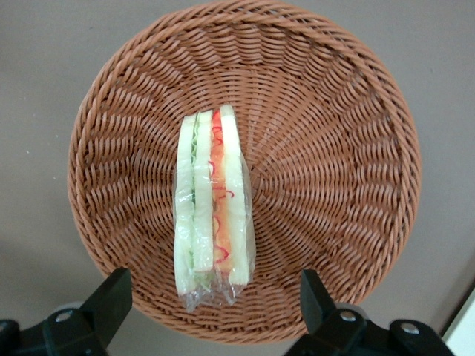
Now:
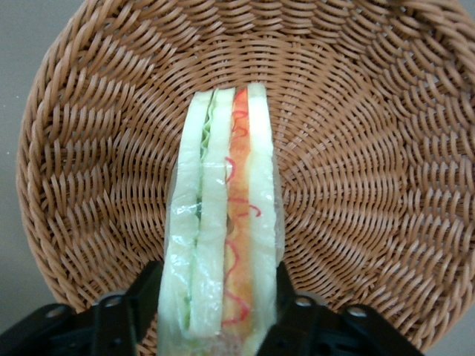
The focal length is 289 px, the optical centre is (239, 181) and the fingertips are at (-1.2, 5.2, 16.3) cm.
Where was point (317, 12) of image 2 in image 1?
[263, 48]
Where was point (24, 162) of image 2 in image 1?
[73, 182]
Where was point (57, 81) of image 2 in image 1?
[89, 124]
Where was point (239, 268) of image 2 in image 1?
[221, 230]
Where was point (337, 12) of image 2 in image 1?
[277, 47]
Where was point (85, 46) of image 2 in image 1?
[105, 97]
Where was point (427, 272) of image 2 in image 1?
[374, 227]
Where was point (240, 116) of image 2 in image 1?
[217, 130]
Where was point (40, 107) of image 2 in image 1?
[80, 142]
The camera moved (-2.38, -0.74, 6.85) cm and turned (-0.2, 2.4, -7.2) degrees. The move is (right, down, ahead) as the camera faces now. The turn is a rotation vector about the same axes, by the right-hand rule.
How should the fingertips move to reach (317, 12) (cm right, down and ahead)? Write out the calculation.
In image 1: (263, 48)
Lens distortion: small
Without the rotation = (263, 48) rotated by (0.2, -2.4, 7.2) degrees = (267, 51)
Parallax in x = 267 - 317 = -50 px
Pixels from centre = 267 - 239 = 28 px
Depth = (focal length * move right - pixels from centre * move ahead) / parallax = (289 * (-2.38) - 28 * 6.85) / (-50) = (-687.82 - 191.8) / (-50) = -879.62 / (-50) = 17.6 cm
Right of the camera = (x - centre x) * depth / focal length = (317 - 239) * 17.6 / 289 = 4.8 cm
Down from the camera = (y - centre y) * depth / focal length = (12 - 181) * 17.6 / 289 = -10.3 cm
Offset = (right, down, depth) - fingertips = (4.8, -10.3, 17.6) - (-1.2, 5.2, 16.3) = (6.0, -15.5, 1.3) cm
Between the fingers? no
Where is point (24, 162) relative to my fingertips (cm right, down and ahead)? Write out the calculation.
In image 1: (73, 182)
Lens distortion: small
Without the rotation = (73, 182) rotated by (0.2, -2.4, 7.2) degrees = (58, 159)
Parallax in x = 58 - 24 = 34 px
Pixels from centre = 58 - 239 = -181 px
Depth = (focal length * move right - pixels from centre * move ahead) / parallax = (289 * (-2.38) - (-181) * 6.85) / 34 = (-687.82 - (-1239.85)) / 34 = 552.03 / 34 = 16.2 cm
Right of the camera ~ -12.2 cm
Down from the camera ~ -1.1 cm
Offset = (right, down, depth) - fingertips = (-12.2, -1.1, 16.2) - (-1.2, 5.2, 16.3) = (-11.0, -6.3, -0.1) cm
Between the fingers? no
